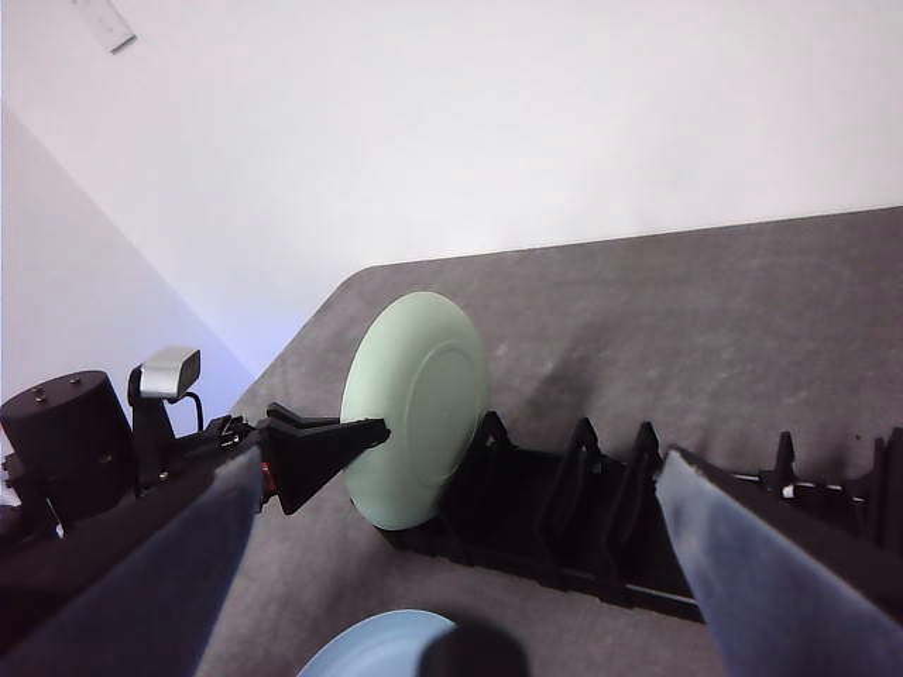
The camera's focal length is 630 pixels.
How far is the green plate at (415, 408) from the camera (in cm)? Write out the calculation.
True size ≈ 17.8 cm
Edge pixels: (357, 509), (458, 306)
Size in the image = √((458 - 357)² + (509 - 306)²) = 227 px
Distance = focal length × true size / size in the image = 630 × 17.8 / 227 = 49.4 cm
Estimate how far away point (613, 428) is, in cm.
59.2
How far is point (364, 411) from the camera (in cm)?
44.7
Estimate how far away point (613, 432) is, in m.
0.588
